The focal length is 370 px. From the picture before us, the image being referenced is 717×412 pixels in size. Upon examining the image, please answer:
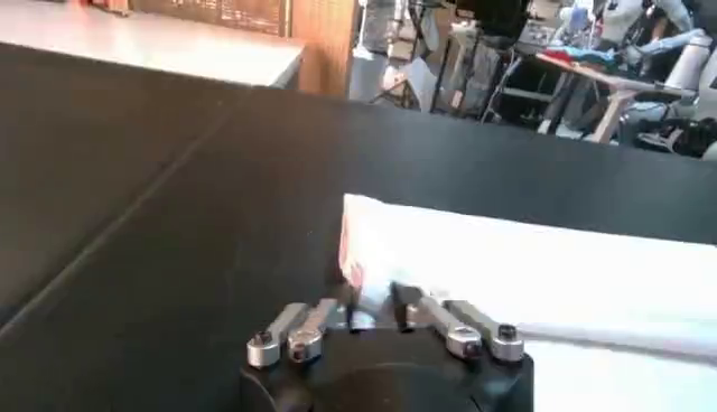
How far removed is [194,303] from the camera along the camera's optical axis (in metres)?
0.215

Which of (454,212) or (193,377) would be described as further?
(454,212)

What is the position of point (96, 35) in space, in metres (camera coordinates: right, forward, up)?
(-0.541, 0.757, 0.362)

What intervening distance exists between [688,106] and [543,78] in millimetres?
2064

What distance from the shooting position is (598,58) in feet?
5.517

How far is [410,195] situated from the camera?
0.374 m

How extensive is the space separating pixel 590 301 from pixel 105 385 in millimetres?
298

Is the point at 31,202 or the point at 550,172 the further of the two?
the point at 550,172

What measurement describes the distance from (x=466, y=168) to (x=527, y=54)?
76.55 inches

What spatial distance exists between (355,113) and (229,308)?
40.6 centimetres

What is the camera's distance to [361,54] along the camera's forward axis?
5.817 metres

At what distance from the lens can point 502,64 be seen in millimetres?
2135

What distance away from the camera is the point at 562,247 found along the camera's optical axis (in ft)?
1.019

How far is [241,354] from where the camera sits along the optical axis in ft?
0.631

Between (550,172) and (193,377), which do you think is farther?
(550,172)

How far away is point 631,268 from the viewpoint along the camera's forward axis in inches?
11.92

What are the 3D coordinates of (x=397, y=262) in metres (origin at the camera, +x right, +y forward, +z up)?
(0.027, 0.262, -0.037)

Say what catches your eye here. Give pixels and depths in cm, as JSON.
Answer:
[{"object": "T-shirt", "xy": [538, 270], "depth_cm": 28.2}]
